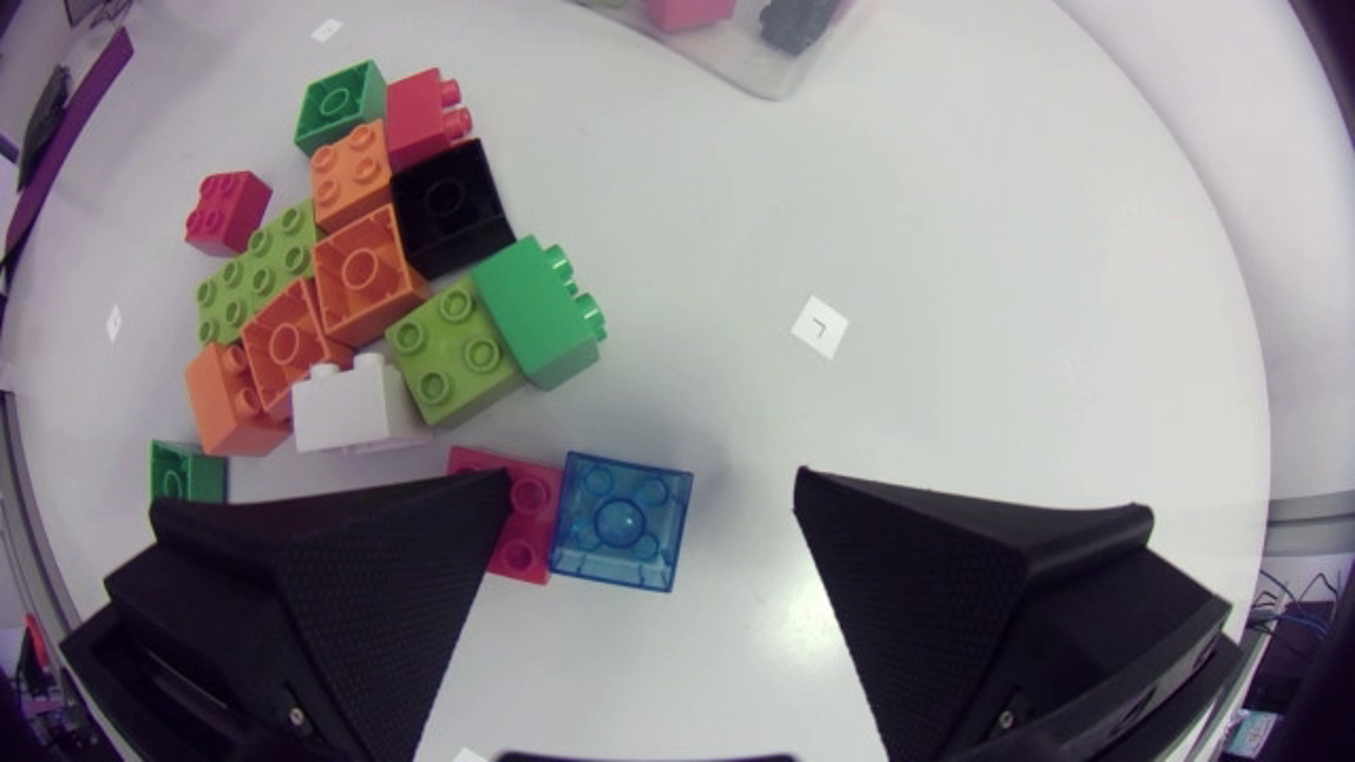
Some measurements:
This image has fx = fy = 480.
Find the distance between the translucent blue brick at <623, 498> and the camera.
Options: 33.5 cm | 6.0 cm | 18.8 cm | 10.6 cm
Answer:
10.6 cm
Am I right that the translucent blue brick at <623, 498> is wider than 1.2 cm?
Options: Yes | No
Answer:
Yes
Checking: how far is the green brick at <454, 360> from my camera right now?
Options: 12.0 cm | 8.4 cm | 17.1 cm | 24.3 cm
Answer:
12.0 cm
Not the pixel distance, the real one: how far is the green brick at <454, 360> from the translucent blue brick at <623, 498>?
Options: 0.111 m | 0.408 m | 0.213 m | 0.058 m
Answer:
0.058 m
